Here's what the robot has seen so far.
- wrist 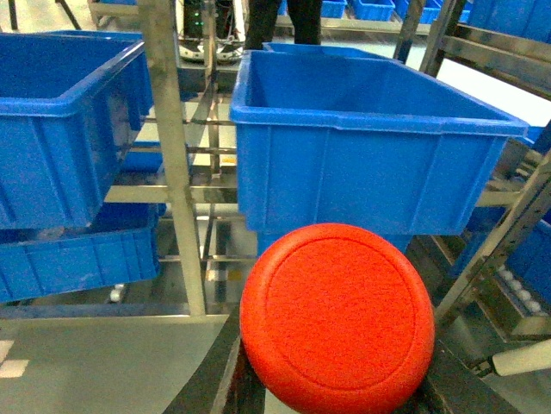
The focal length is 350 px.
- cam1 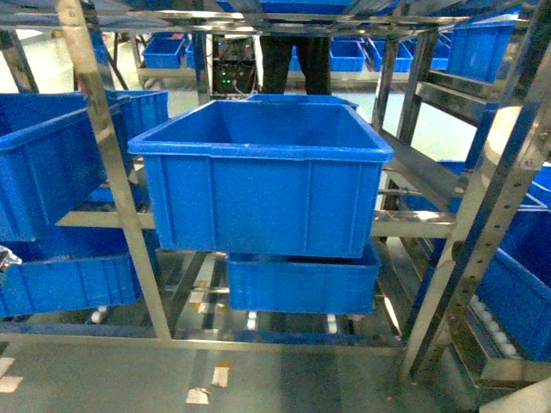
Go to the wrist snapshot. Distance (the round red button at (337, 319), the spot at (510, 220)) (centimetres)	81
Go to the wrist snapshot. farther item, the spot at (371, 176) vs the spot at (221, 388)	spot at (371, 176)
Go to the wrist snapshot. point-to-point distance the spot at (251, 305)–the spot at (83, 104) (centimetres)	43
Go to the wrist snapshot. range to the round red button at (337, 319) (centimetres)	7
